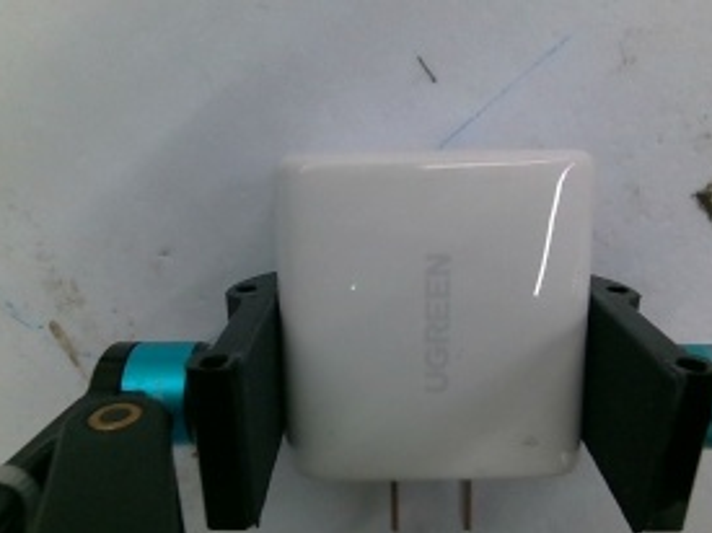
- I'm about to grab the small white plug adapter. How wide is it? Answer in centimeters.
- 4.2 centimetres.
